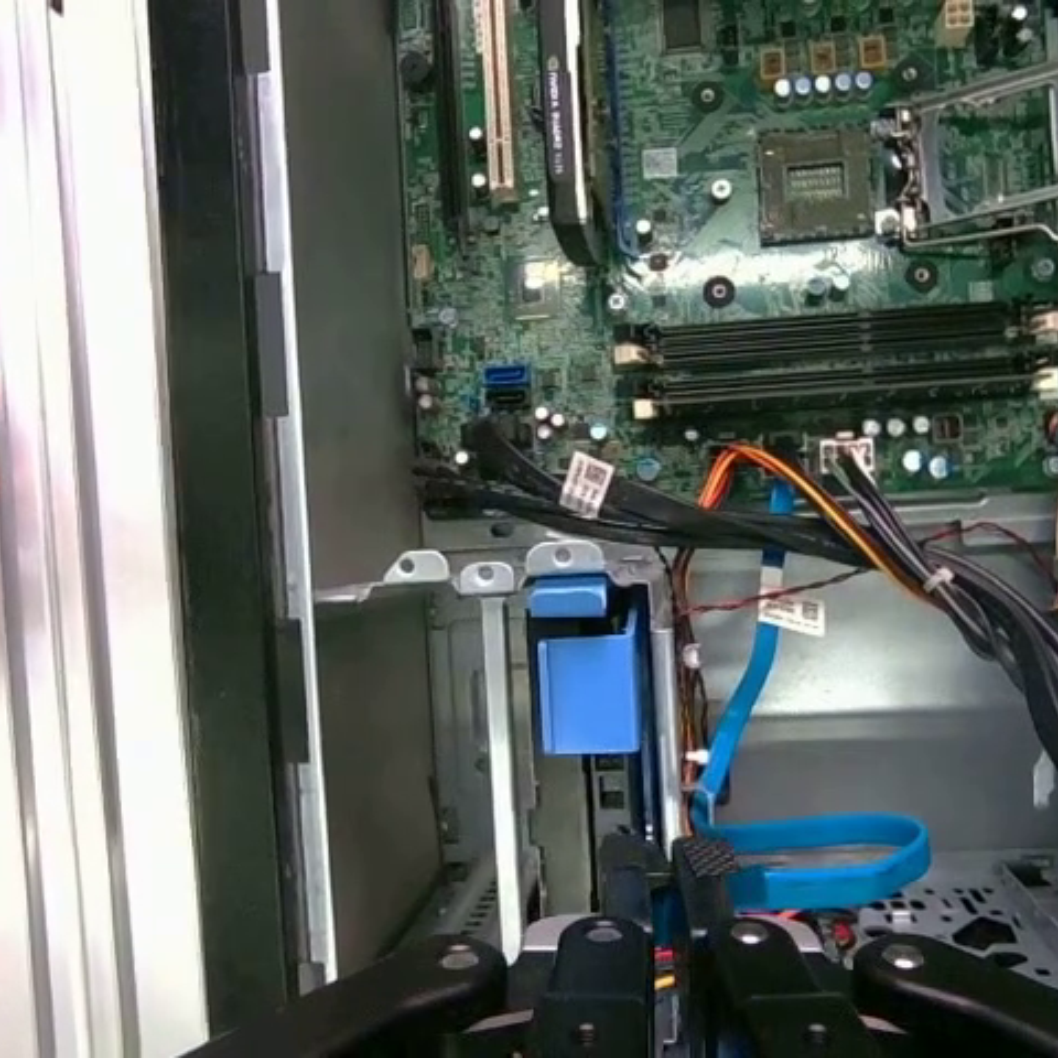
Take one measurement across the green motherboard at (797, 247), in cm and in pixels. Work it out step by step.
Real size ≈ 24.4 cm
Edges: (411, 247), (1056, 247)
Apparent size = 1056 - 411 = 645 px
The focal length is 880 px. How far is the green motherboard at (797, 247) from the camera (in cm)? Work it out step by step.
Distance from the camera = focal length · real size / apparent size = 880 · 24.4 / 645 = 33.3 cm
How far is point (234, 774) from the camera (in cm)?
18.8
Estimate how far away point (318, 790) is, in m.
0.193
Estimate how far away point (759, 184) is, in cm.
33.0
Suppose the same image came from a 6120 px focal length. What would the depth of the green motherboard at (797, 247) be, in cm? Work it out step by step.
Distance from the camera = focal length · real size / apparent size = 6120 · 24.4 / 645 = 231.5 cm
